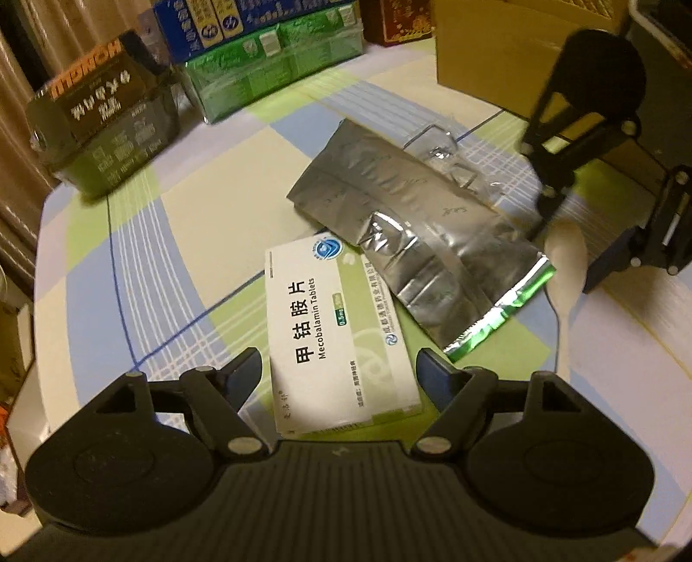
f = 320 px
The spot at (527,291) lies at roughly 0.160 meters from the camera.
Of the spot at (250,250) and the spot at (130,448), the one nearer the lens is the spot at (130,448).
The depth of the spot at (514,329) is 0.174 meters.
A string stretched from the spot at (130,448) to the spot at (572,261) would measure 0.242 meters.
Checking the spot at (290,75) against the spot at (455,345), the one with less depth is the spot at (455,345).
As far as I can tell, the spot at (572,261) is 0.177 meters from the camera.
